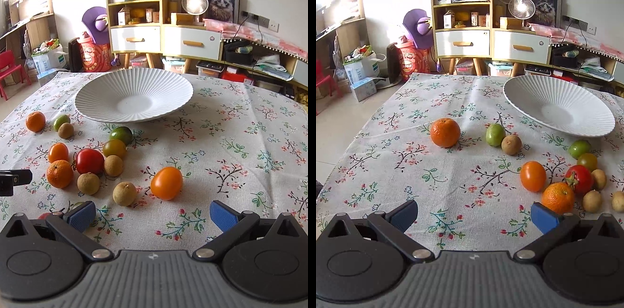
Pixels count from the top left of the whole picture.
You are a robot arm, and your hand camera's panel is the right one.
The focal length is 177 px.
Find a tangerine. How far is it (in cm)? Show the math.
Position in the image: (445, 132)
Edge pixels: (429, 132), (460, 132)
Apparent span = 460 − 429 = 31 px
Actual span ≈ 4.1 cm
Distance from the camera = focal length × actual span / apparent span = 177 × 4.1 / 31 = 23.4 cm
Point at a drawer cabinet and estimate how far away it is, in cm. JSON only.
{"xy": [491, 45], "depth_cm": 94.5}
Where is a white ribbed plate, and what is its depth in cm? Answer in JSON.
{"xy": [527, 95], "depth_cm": 30.3}
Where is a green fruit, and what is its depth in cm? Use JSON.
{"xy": [495, 134], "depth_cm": 23.1}
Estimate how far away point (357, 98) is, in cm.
107.4
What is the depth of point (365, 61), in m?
1.054
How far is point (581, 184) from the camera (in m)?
0.168
